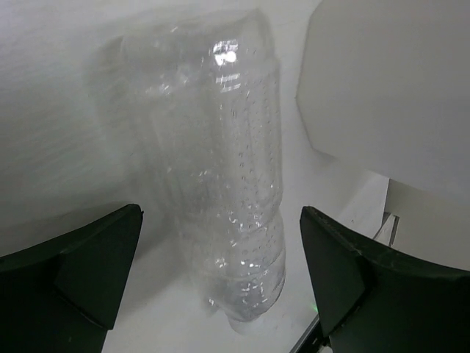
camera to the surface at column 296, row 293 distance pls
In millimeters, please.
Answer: 373 millimeters
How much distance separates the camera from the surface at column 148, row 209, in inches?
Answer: 6.5 inches
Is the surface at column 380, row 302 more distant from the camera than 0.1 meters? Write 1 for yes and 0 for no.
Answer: 0
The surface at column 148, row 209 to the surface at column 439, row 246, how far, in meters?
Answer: 0.689 meters
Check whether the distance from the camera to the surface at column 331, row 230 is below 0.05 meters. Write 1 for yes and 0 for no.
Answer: 0
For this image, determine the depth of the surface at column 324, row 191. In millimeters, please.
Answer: 337 millimeters
